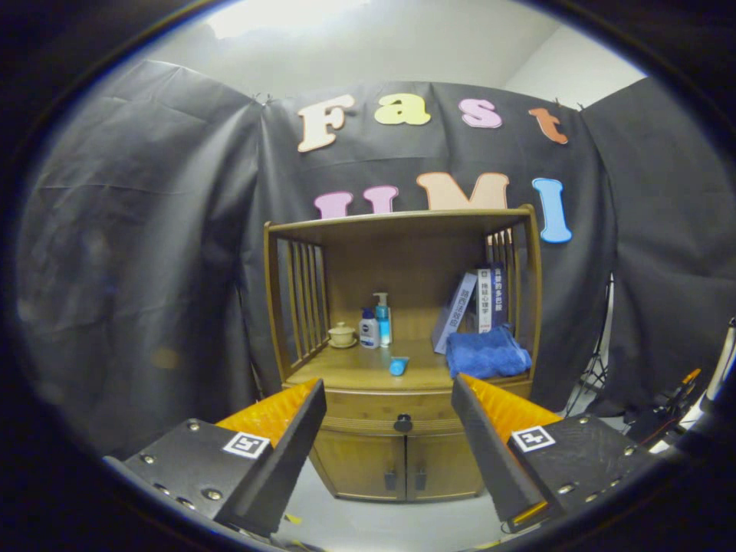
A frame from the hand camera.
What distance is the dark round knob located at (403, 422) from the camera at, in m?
It's roughly 0.402 m from the lens.

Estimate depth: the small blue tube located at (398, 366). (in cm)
It's about 50.8 cm away.

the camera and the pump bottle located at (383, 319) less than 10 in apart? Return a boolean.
false

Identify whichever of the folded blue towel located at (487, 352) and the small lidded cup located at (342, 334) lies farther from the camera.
Looks like the small lidded cup.

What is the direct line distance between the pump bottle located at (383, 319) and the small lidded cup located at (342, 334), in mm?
~134 mm

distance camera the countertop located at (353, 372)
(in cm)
Looks like 54.4 cm.

